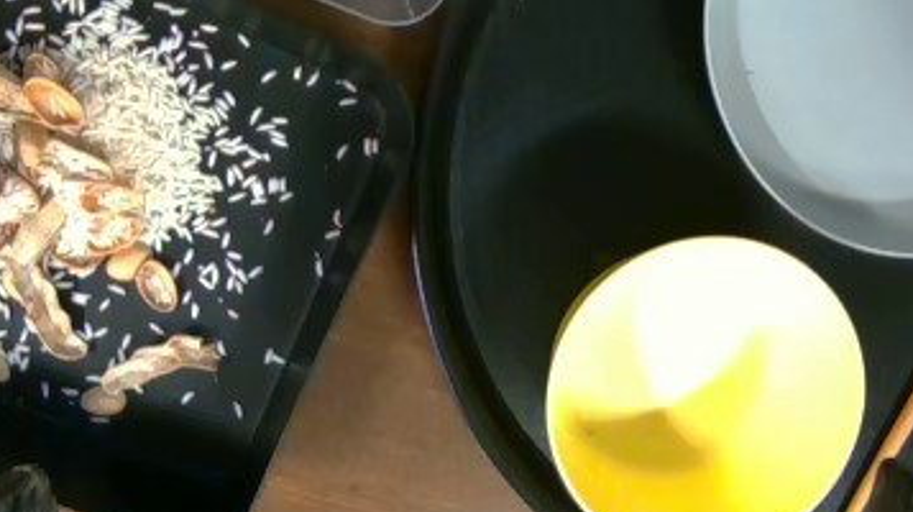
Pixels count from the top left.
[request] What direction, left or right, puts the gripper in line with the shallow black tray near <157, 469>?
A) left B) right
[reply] A
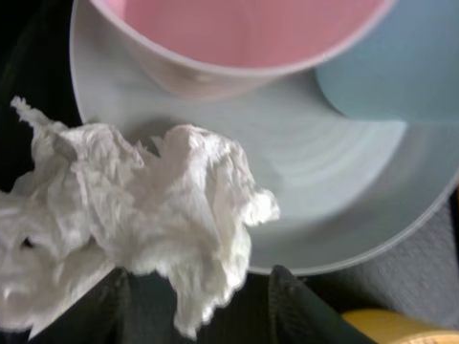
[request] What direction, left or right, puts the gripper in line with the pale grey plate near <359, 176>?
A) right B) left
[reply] A
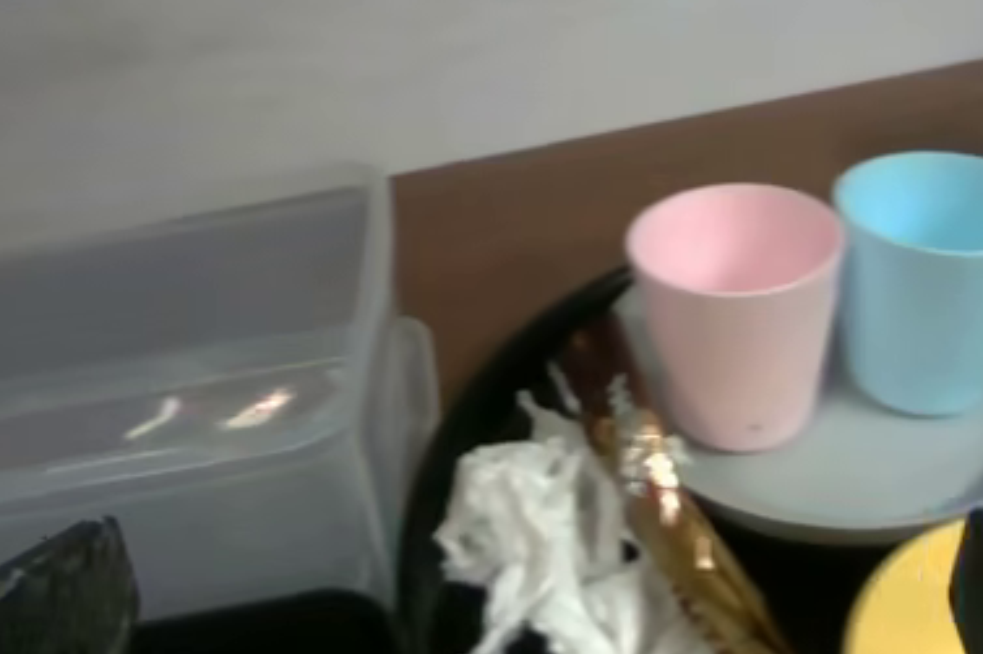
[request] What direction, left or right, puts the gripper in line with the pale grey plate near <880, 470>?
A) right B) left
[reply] A
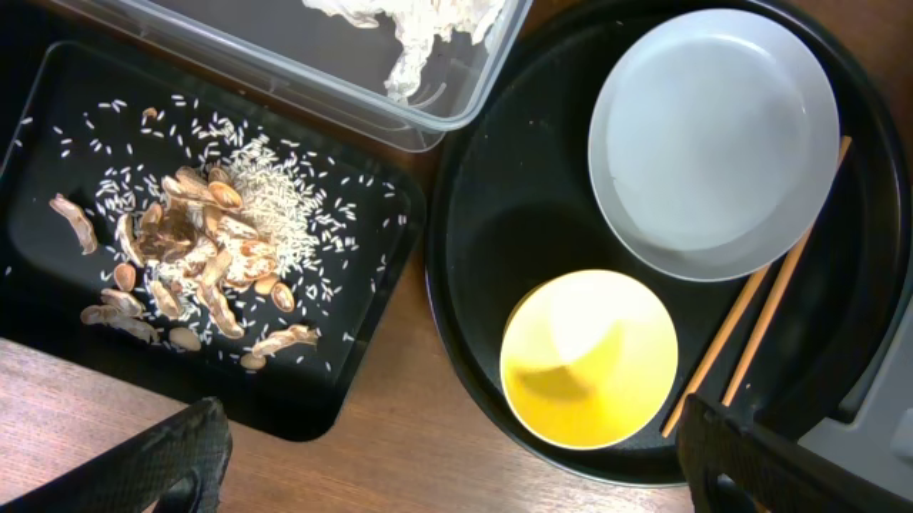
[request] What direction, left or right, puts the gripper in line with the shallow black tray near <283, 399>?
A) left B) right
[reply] A
